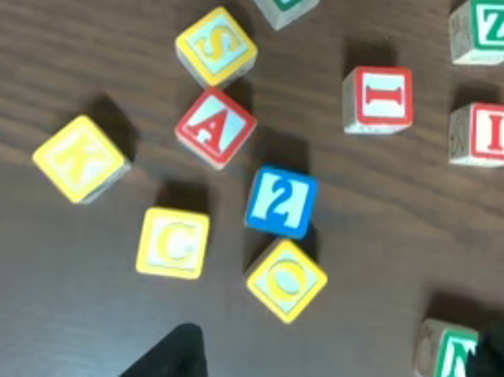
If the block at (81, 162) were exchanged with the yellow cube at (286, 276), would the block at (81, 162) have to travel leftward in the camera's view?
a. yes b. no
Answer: b.
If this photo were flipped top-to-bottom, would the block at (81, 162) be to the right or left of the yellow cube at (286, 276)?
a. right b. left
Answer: b.
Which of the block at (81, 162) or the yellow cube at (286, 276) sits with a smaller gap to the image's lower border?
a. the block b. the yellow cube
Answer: b.
